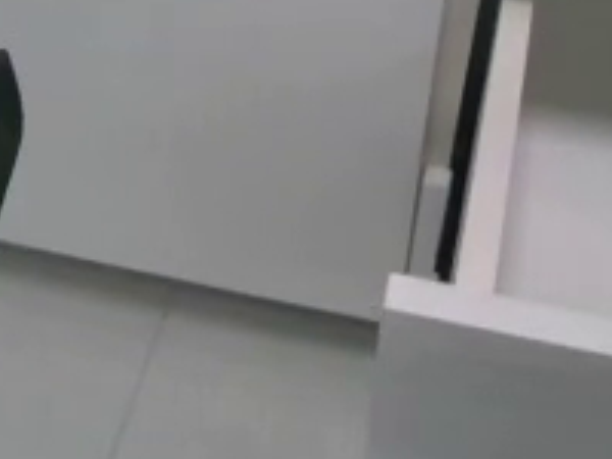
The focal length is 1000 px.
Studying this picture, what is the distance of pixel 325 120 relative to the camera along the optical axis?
26.65 inches

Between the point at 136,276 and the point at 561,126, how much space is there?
517 millimetres

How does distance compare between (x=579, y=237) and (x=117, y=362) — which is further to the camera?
(x=117, y=362)

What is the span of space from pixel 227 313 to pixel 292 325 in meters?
0.066

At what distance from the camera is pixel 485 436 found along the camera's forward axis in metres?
0.489

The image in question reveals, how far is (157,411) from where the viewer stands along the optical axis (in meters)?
0.981

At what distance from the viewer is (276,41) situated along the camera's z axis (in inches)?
24.60

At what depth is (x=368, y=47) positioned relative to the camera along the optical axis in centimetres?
61.2

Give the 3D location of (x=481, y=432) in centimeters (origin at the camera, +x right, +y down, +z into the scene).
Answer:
(8.3, 9.5, 48.7)

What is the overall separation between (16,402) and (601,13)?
643 mm

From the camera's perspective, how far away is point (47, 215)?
862mm

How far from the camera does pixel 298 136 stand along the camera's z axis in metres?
0.699

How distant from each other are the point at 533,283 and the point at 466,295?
215 millimetres

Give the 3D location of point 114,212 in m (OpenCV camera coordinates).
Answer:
(-0.159, -0.017, 0.833)

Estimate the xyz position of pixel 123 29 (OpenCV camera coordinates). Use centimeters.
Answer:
(-12.0, -13.2, 64.8)

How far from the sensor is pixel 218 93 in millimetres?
680

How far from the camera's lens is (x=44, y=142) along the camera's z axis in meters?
0.772

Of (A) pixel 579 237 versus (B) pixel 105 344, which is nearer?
(A) pixel 579 237

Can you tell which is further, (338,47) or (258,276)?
(258,276)

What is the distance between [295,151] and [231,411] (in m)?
0.356

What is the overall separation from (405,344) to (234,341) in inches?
23.38
